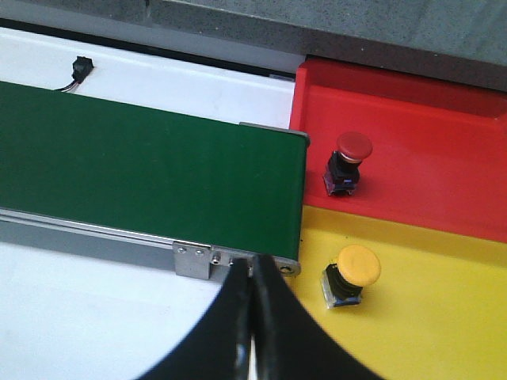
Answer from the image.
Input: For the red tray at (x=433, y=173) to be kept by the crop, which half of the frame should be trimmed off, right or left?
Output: left
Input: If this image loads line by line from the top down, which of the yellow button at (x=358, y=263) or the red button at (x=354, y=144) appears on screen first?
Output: the red button
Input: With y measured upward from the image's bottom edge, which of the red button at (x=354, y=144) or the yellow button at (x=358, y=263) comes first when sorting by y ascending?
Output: the yellow button
